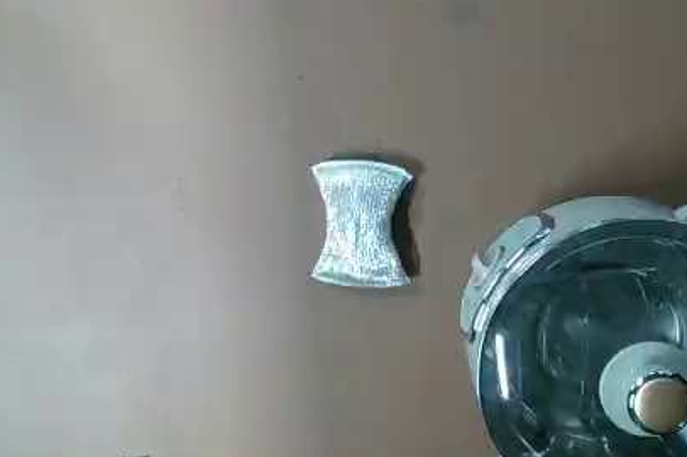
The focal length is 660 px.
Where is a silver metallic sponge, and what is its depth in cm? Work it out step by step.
Location: (359, 188)
Edges: (362, 159), (362, 286)
Size in pixels = 286 - 159 = 127 px
True size ~ 11.9 cm
Depth = focal length * true size / size in pixels = 660 * 11.9 / 127 = 61.8 cm
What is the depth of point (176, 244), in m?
0.64
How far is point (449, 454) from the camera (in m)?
0.65
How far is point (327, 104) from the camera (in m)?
0.61
